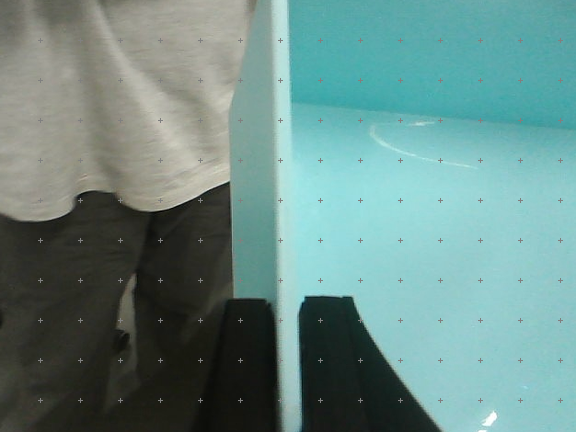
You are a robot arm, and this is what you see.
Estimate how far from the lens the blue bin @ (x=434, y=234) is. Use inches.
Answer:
9.1 inches
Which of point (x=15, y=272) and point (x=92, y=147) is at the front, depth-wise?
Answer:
point (x=92, y=147)
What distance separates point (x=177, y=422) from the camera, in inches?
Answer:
2.6 inches
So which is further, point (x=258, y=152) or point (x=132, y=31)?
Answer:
point (x=132, y=31)
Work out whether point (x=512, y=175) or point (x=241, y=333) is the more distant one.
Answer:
point (x=512, y=175)
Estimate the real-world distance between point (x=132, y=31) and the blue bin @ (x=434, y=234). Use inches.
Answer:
13.6 inches
